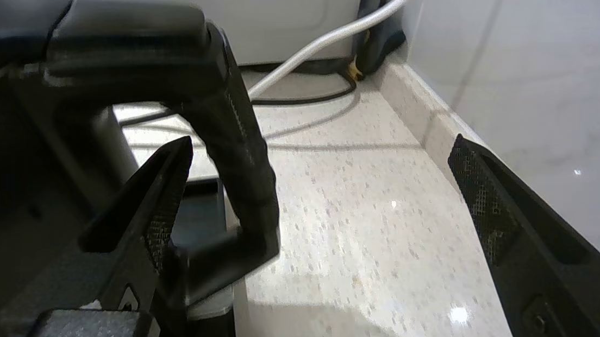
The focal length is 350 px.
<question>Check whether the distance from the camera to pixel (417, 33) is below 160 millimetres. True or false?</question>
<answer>false</answer>
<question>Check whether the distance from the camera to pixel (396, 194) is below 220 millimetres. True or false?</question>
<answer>false</answer>
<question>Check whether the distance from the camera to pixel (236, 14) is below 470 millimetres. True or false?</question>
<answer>true</answer>
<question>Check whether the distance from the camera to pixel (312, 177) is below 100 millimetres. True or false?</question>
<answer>false</answer>
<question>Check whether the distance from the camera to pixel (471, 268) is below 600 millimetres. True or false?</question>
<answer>true</answer>
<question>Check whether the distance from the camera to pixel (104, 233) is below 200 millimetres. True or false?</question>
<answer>true</answer>
